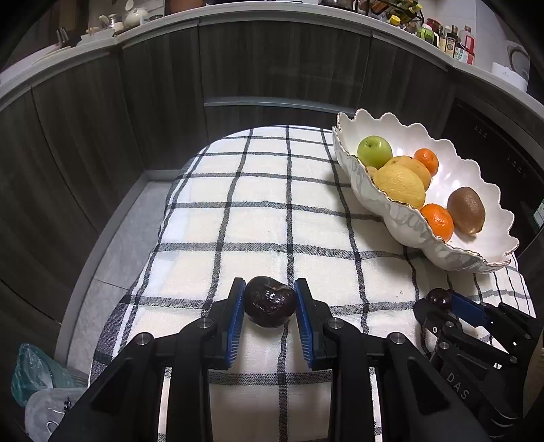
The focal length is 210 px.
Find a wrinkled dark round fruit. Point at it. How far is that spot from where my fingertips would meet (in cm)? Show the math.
Where the fingertips would meet: pixel (269, 285), depth ≈ 13.1 cm
Wrinkled dark round fruit: pixel (268, 305), depth ≈ 10.4 cm
Forward = object depth - fingertip depth = 10.4 - 13.1 = -2.7 cm
Right of the fingertips ≈ 0.0 cm
Down from the fingertips ≈ 0.3 cm
Straight-line distance = √(forward² + right² + down²) = √((-2.7)² + 0.0² + 0.3²) = 2.7 cm
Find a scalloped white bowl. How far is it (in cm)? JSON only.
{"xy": [401, 221], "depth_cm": 13.7}
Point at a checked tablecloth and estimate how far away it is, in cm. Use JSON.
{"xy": [265, 217], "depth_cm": 20.1}
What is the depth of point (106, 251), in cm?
70.4
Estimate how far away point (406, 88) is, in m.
0.527
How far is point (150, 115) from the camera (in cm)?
69.8
